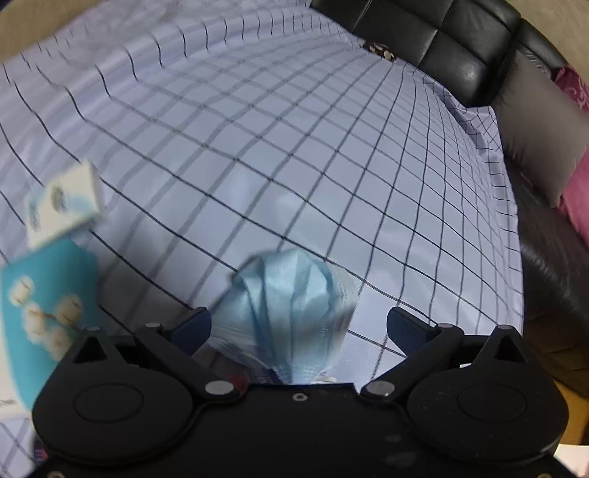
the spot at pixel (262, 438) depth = 2 inches
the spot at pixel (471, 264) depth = 10 inches
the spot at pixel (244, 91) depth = 11 inches
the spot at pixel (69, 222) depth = 6 inches
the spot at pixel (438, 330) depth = 4 inches
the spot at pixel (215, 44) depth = 12 inches
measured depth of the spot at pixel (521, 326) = 12 inches
